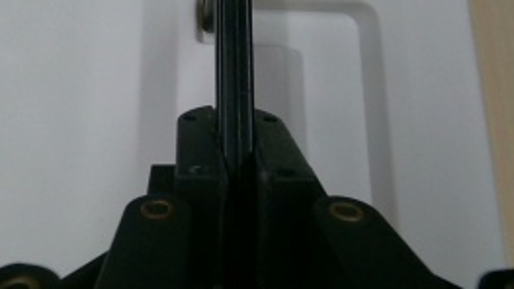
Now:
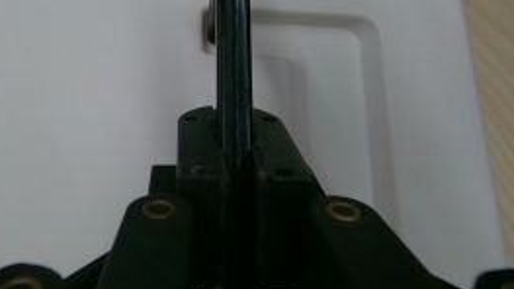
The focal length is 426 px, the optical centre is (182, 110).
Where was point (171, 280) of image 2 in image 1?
on the gripper
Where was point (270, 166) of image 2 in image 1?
on the gripper
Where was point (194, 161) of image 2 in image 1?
on the gripper
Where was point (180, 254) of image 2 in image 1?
on the gripper
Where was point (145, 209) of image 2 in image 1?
on the gripper
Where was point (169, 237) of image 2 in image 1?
on the gripper
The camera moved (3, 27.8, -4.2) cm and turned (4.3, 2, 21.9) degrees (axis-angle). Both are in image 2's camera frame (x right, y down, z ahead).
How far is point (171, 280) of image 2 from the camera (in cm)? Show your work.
Match in image 1: it moves with the camera, so can't triangulate
Estimated depth ≈ 5.7 cm
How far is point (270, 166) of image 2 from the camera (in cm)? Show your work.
Match in image 1: it moves with the camera, so can't triangulate
Estimated depth ≈ 8.0 cm
